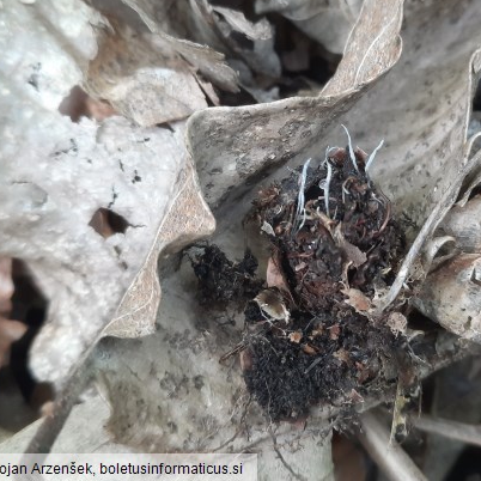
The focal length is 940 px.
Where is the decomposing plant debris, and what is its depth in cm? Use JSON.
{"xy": [317, 290], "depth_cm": 15.1}
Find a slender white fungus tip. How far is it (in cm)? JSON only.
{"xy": [302, 194], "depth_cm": 15.0}
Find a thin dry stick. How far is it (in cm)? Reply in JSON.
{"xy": [478, 164], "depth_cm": 16.0}
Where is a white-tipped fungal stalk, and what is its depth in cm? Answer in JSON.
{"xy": [351, 147], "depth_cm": 15.3}
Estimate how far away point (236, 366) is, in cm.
16.4
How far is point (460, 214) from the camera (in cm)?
16.0
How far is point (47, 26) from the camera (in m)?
0.172
